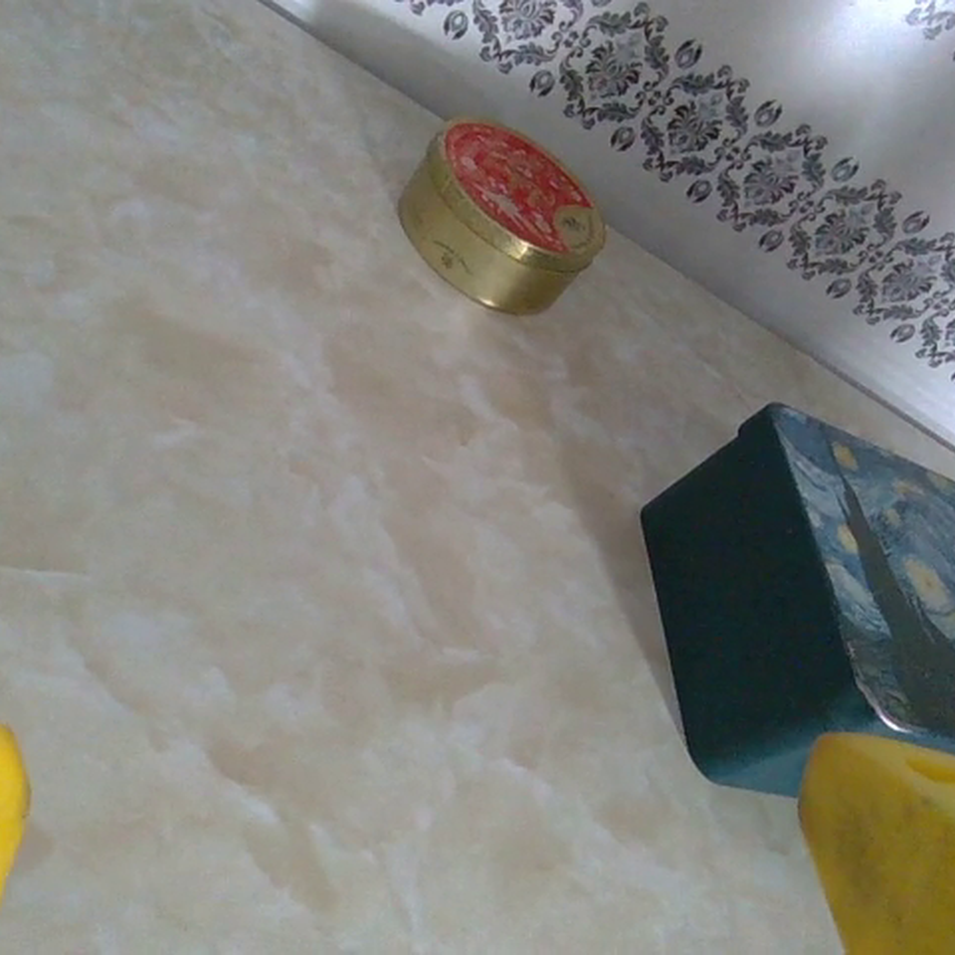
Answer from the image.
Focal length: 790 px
Q1. Any idea how wide the round gold tin is, in inches? Round it.
A1. Approximately 3 inches.

